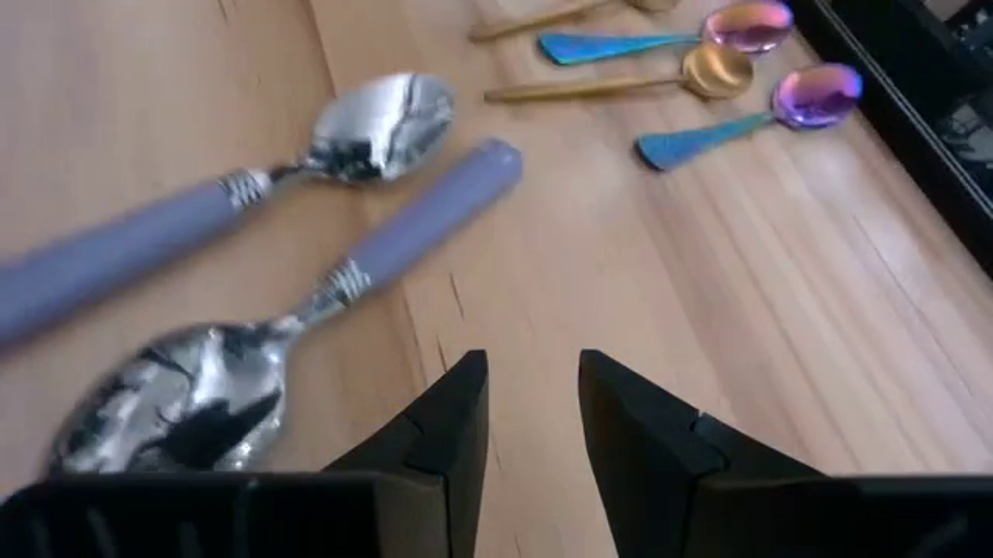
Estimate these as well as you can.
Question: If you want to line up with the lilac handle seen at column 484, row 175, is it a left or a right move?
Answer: left

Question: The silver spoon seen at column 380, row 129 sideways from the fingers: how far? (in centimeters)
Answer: 5 centimeters left

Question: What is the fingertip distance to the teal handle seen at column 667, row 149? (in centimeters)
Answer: approx. 17 centimeters

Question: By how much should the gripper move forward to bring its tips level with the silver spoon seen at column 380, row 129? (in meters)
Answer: approx. 0.07 meters

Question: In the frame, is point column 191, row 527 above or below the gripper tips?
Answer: below

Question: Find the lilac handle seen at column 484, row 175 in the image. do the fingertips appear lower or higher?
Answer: lower

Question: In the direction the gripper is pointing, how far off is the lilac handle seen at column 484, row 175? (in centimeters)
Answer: approx. 9 centimeters

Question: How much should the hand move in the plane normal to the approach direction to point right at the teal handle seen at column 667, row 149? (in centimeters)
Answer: 7 centimeters right / 3 centimeters up

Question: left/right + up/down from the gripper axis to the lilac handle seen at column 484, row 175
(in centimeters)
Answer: 1 centimeter left and 3 centimeters up

